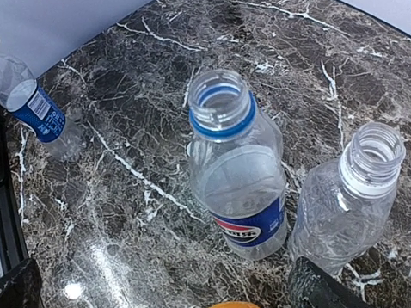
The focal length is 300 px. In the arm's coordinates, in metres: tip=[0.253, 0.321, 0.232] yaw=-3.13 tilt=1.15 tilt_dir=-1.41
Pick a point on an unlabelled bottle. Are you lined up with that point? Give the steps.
Unlabelled bottle: pixel (361, 189)
Spot straight below the gripper: (219, 304)
Offset right in the image ≈ 0.086 m
Offset up in the image ≈ 0.031 m
Image right, in the arm's axes = (cos(yaw), sin(yaw)) = (cos(-3.13), sin(-3.13)) = (-1.000, -0.012)
Image up, in the arm's axes = (-sin(yaw), cos(yaw)) = (0.012, -1.000)
Move = offset right × image right + offset up × image up = 0.086 × (-1.000, -0.012) + 0.031 × (0.012, -1.000) = (-0.086, -0.032) m
Goal = tip + move = (0.253, 0.321) + (-0.086, -0.032) = (0.167, 0.289) m
Distance to move = √((-0.086)² + (-0.032)²) = 0.092 m
Lined up (within 0.02 m)? 0.092 ≥ 0.02, so no
